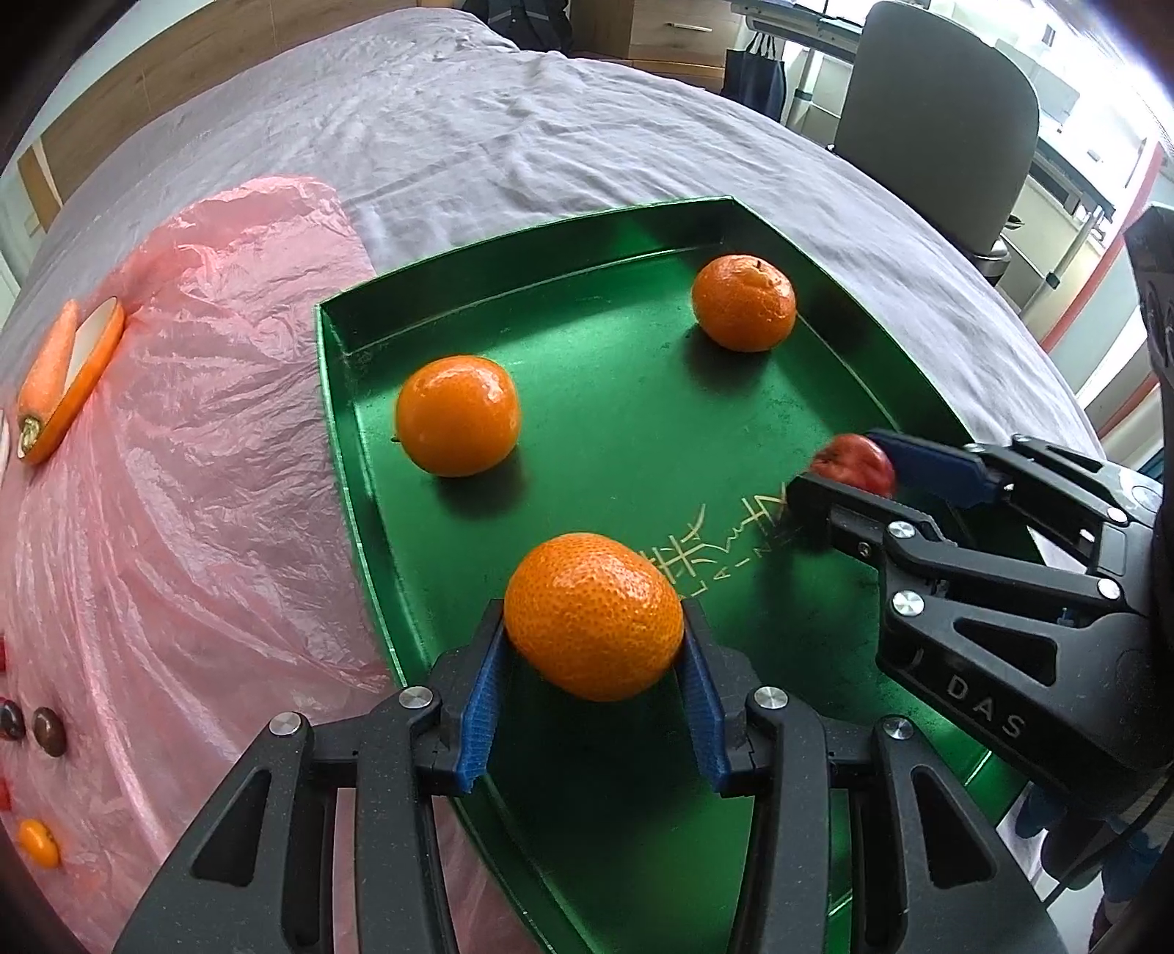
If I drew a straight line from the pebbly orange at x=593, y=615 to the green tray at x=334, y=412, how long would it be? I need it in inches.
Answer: approximately 4.3 in
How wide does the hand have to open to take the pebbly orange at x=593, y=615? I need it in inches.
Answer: approximately 1.7 in
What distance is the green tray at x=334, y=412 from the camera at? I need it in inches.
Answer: approximately 5.2 in
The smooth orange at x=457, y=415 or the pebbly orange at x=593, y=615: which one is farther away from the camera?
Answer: the smooth orange
